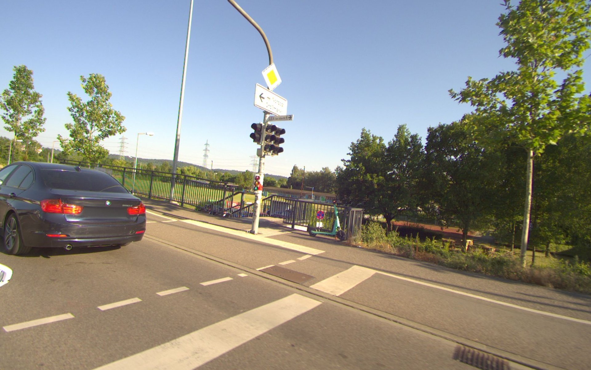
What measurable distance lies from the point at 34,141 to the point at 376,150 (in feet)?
107

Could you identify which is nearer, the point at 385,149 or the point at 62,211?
the point at 62,211

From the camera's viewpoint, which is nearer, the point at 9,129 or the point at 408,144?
the point at 9,129

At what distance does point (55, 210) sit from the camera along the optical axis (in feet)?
13.5

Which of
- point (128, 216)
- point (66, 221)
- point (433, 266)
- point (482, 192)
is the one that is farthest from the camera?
point (482, 192)

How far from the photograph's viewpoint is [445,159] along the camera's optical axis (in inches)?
1186

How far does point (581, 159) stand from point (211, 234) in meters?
30.2

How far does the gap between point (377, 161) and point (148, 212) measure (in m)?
35.3

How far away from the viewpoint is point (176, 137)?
1372cm

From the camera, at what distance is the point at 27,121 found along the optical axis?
1013 inches

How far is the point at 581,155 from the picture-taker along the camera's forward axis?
2449cm

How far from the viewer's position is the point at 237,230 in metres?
9.45

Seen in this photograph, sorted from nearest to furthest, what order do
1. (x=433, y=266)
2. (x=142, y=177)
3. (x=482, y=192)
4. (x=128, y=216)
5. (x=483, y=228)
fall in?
1. (x=128, y=216)
2. (x=433, y=266)
3. (x=142, y=177)
4. (x=482, y=192)
5. (x=483, y=228)

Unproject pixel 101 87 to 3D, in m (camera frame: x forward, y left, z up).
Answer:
(19.69, 12.68, 6.57)

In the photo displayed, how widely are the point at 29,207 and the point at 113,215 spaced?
112cm

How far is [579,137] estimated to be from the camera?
7829 mm

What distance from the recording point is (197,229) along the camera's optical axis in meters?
8.83

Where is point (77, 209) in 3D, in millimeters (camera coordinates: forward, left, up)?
(4209, 3041, -212)

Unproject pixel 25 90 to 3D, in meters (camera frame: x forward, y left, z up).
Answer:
(25.31, 22.66, 8.22)

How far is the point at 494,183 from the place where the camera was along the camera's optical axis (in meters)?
31.5

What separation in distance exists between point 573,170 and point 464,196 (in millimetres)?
9765

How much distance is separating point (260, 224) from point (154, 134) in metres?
19.2
